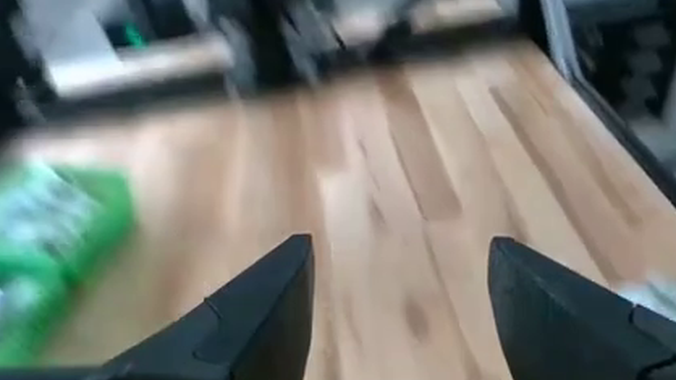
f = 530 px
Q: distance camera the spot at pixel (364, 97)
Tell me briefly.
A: Roughly 67.3 cm from the viewpoint.
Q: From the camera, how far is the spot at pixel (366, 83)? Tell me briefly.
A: Roughly 70.0 cm from the viewpoint.
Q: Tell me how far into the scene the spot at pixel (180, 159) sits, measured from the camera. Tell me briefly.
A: Depth: 63.4 cm.
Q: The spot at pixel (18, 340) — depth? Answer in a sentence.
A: It's roughly 42.2 cm from the lens.
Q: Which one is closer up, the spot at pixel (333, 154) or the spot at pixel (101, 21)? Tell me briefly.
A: The spot at pixel (333, 154).
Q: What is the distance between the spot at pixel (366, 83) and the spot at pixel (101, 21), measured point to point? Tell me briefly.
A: About 169.9 cm, straight-line.
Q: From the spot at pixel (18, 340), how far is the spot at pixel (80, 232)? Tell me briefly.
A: roughly 10.1 cm
